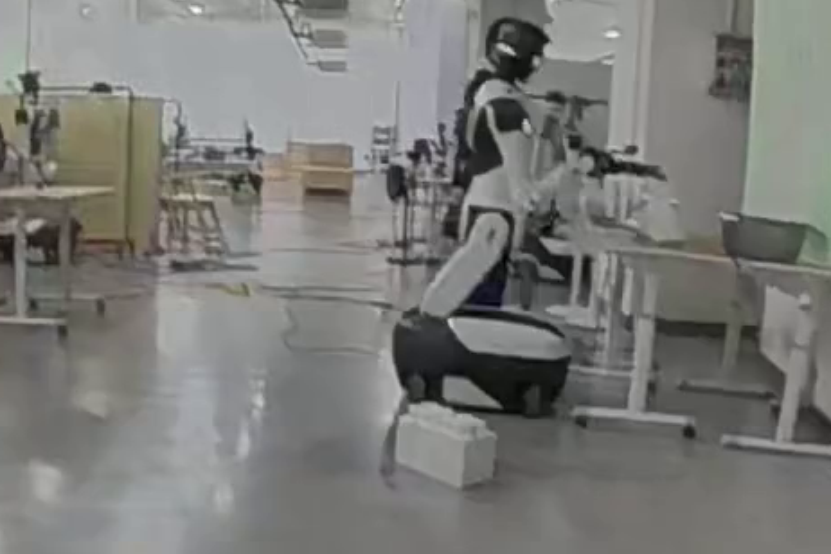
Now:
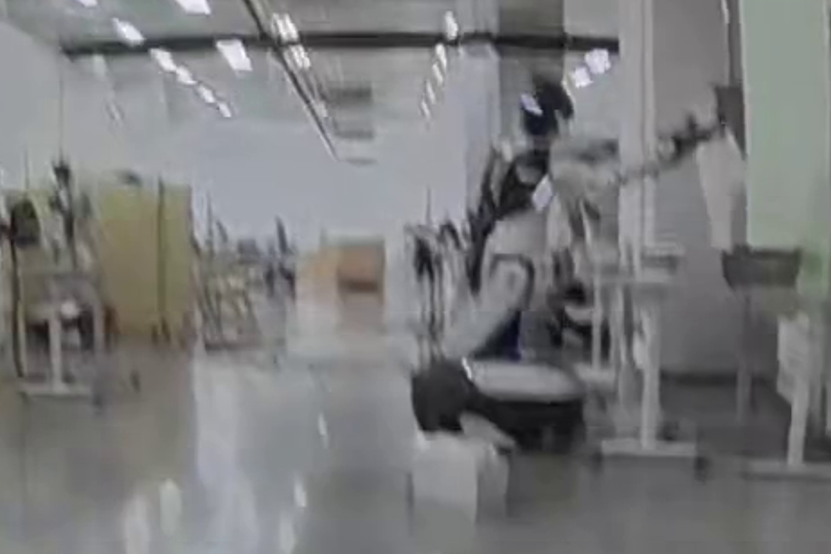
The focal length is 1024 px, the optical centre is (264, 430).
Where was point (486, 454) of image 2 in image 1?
[472, 426]
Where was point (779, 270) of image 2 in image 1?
[782, 245]
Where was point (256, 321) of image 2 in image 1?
[221, 233]
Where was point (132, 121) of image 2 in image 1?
[100, 18]
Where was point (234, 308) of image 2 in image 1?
[200, 220]
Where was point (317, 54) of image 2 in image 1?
out of view
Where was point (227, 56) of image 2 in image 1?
out of view
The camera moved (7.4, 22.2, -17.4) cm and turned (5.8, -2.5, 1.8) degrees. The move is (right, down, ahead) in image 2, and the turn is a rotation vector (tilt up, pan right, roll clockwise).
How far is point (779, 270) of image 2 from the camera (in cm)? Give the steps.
Match in image 1: (782, 245)
Lens distortion: too large to triangulate
Estimated depth ≈ 362.2 cm
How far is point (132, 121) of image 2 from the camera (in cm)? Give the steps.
Match in image 1: (100, 18)
Lens distortion: too large to triangulate
Estimated depth ≈ 718.9 cm
